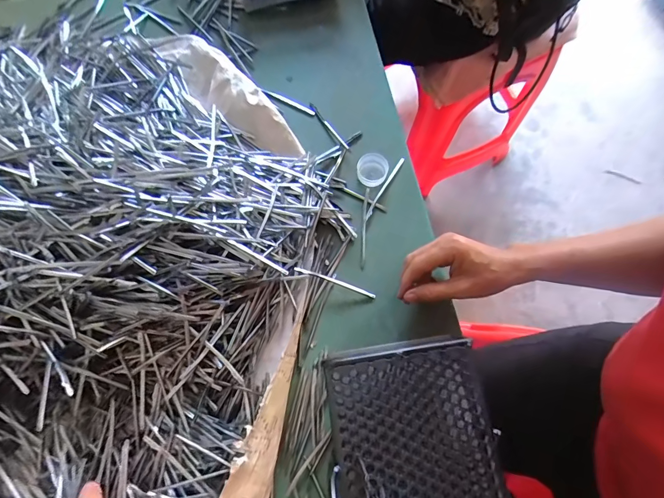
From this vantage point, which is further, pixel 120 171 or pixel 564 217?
pixel 564 217

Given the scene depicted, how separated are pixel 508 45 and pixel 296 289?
599mm

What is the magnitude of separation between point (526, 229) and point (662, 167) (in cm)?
49.8

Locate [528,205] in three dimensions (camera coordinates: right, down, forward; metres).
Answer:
(0.627, -0.140, 1.163)

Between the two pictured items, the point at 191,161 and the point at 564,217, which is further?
the point at 564,217

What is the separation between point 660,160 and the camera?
1198 millimetres

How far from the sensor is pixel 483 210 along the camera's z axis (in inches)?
44.94

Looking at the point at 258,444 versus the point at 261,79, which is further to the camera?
the point at 261,79

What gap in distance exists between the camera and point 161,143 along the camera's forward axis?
45.2 centimetres

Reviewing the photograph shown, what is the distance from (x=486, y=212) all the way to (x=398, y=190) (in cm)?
77.0

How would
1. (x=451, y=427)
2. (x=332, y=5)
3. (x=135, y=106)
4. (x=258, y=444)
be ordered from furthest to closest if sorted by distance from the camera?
(x=332, y=5) → (x=135, y=106) → (x=258, y=444) → (x=451, y=427)

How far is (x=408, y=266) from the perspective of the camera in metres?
0.399

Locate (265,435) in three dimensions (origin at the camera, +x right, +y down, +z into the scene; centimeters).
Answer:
(-6.9, 19.3, 37.8)

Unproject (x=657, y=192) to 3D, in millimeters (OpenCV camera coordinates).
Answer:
(1029, -179, 1155)

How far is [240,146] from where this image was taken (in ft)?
1.607

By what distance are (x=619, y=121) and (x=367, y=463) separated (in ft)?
4.782

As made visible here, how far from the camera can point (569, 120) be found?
1227 mm

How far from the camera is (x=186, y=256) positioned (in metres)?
0.392

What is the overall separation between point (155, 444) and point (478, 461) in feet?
1.022

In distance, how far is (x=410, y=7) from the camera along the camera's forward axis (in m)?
0.681

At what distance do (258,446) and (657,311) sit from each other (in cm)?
37.3

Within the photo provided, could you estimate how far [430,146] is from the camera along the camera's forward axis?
99.9 cm

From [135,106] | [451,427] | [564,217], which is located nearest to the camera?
[451,427]
